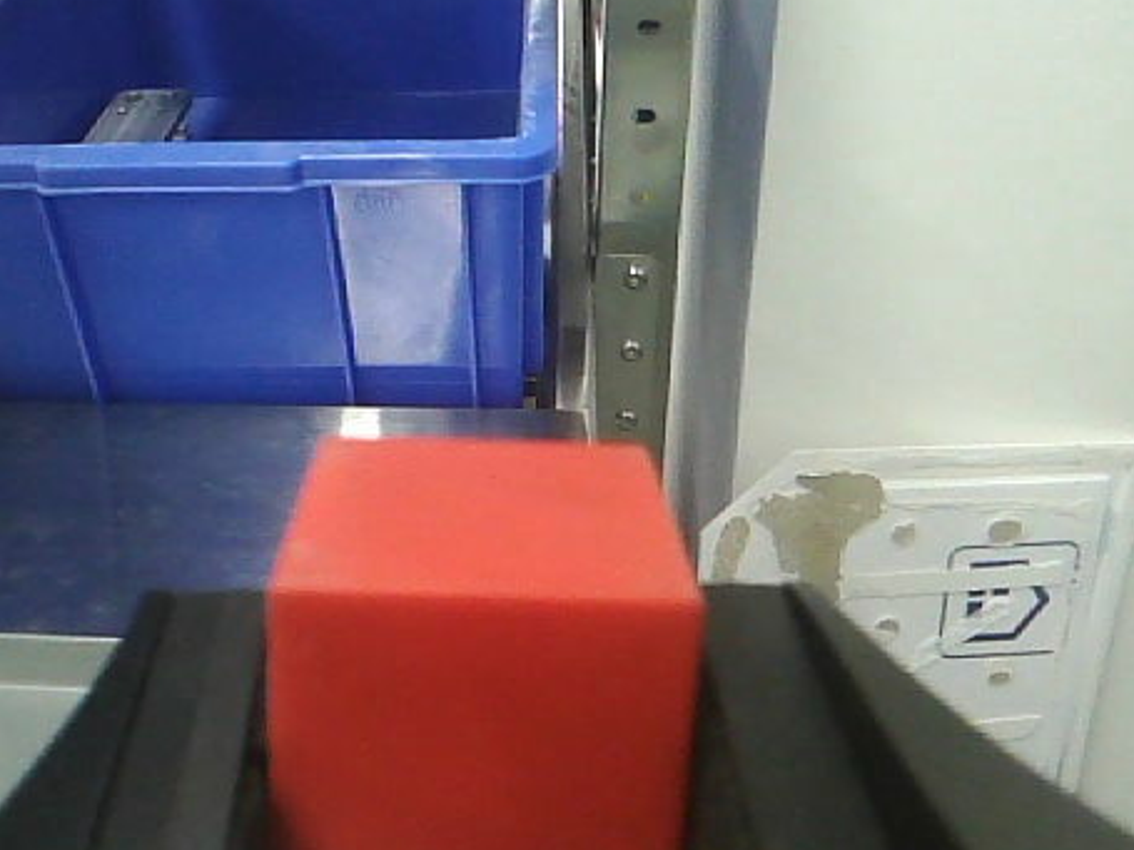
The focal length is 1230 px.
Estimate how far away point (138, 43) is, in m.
0.931
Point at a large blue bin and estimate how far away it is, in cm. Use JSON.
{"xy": [335, 248], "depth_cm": 57.5}
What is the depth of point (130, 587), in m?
0.497
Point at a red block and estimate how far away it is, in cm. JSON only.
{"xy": [489, 609], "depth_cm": 8.8}
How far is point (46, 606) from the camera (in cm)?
48.7
